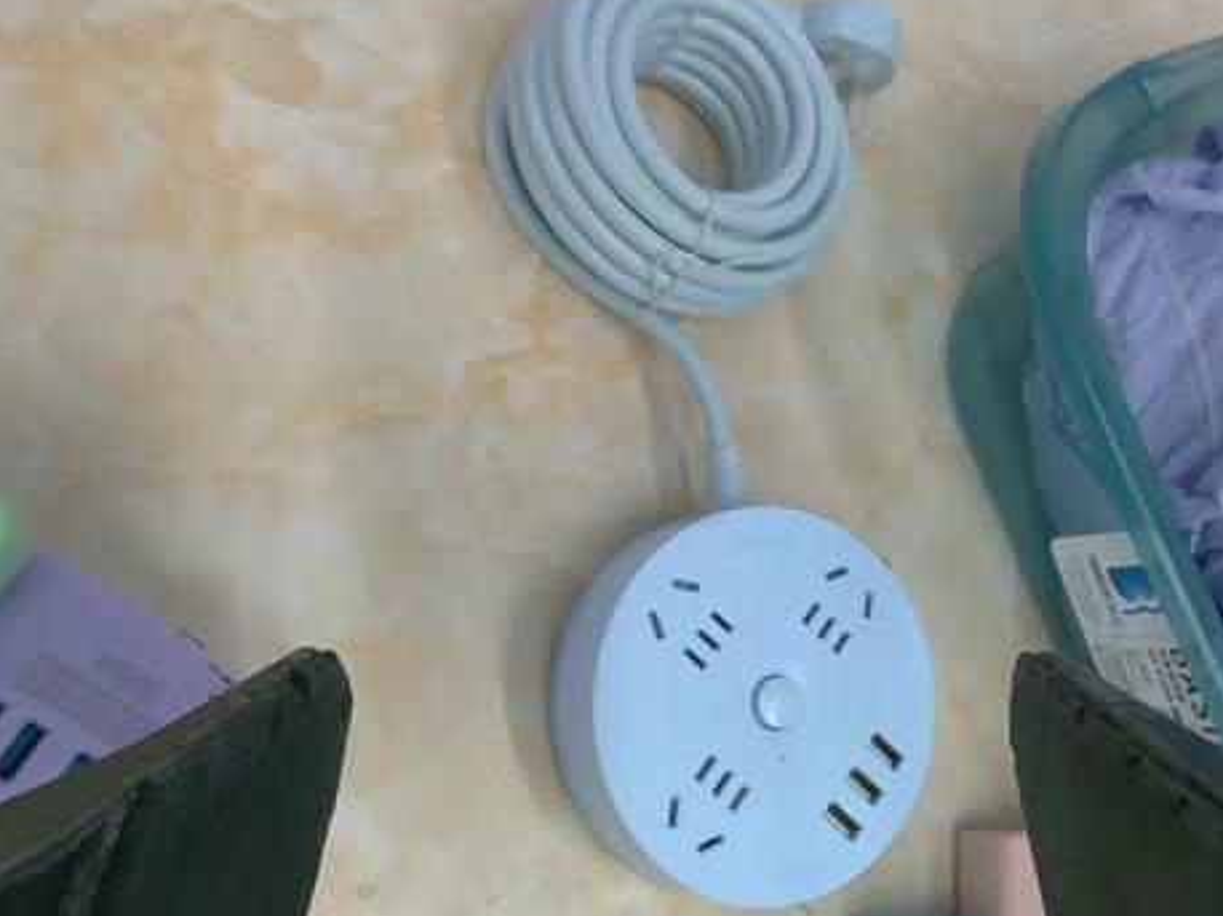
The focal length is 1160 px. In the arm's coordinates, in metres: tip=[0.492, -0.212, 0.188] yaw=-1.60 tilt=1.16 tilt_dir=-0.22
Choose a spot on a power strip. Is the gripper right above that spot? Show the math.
Power strip: pixel (70, 671)
Spot straight below the gripper: (410, 753)
Error right in the picture ~ -0.078 m
Error up in the picture ~ 0.012 m
Picture right, in the arm's axes = (cos(yaw), sin(yaw)) = (cos(-1.60), sin(-1.60)) = (-0.029, -1.000)
Picture up, in the arm's axes = (-sin(yaw), cos(yaw)) = (1.000, -0.029)
Move = error right * picture right + error up * picture up = -0.078 * (-0.029, -1.000) + 0.012 * (1.000, -0.029) = (0.014, 0.078) m
Target = tip + move = (0.492, -0.212) + (0.014, 0.078) = (0.506, -0.134) m
Distance to move = sqrt(0.014**2 + 0.078**2) = 0.079 m
Lined up (within 0.02 m)? 0.079 >= 0.02, so no
